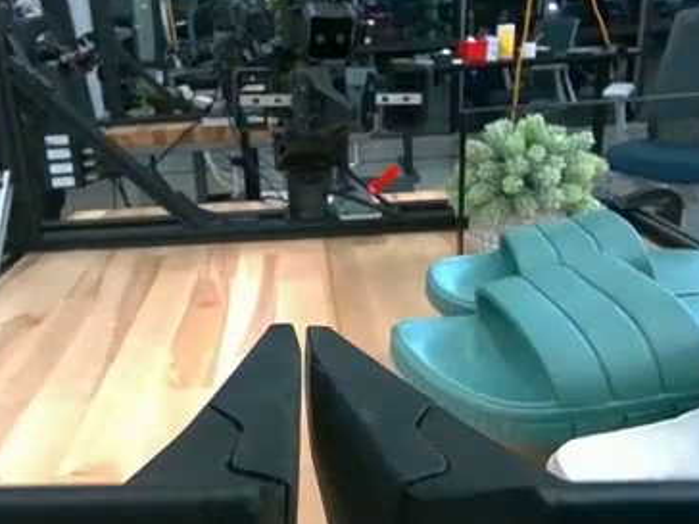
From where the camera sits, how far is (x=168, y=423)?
15.83 inches

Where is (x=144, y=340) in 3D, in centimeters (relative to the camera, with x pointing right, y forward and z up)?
(-17.3, 51.2, -6.7)

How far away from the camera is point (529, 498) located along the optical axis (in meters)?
0.04

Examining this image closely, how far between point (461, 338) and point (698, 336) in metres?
0.11

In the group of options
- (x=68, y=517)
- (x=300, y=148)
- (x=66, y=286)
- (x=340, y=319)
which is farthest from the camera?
(x=300, y=148)

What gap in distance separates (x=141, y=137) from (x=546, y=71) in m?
3.73

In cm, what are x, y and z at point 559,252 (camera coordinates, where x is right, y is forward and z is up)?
(13.7, 43.8, 0.7)

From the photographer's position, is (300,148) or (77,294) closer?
(77,294)

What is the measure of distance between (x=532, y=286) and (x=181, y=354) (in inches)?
10.68

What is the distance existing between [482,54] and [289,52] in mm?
4006

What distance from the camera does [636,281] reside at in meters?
0.35

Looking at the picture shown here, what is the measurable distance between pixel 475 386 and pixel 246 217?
50.8 centimetres

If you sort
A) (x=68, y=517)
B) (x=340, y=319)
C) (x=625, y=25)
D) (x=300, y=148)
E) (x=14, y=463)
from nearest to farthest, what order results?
(x=68, y=517), (x=14, y=463), (x=340, y=319), (x=300, y=148), (x=625, y=25)

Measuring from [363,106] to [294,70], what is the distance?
0.07 m

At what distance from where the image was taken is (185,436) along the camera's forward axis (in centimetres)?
6.6

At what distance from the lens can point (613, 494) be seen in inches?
1.51

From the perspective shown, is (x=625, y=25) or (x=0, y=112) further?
(x=625, y=25)

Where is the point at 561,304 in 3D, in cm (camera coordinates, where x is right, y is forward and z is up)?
(11.0, 34.9, -2.2)

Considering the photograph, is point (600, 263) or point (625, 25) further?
point (625, 25)

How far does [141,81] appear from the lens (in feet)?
6.37

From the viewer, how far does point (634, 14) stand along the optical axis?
181.65 inches

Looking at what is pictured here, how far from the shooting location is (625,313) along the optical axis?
0.33 meters

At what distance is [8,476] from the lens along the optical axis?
34.8cm
